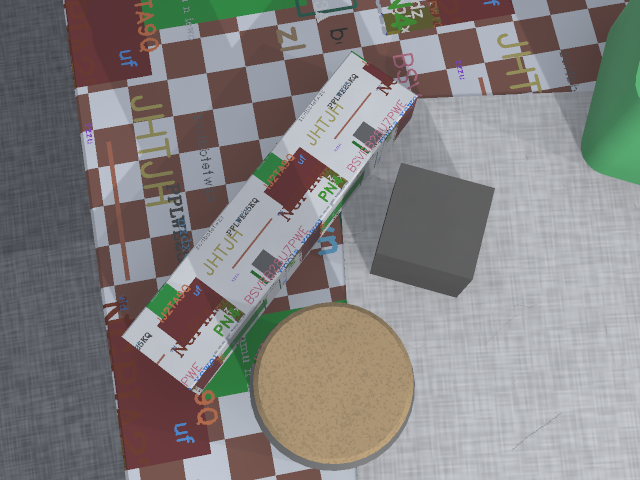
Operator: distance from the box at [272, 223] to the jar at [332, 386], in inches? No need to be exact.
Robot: 5
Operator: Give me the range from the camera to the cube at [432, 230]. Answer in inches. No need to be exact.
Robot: 17
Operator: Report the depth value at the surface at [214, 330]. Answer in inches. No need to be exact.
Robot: 17
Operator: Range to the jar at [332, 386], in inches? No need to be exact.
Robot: 13
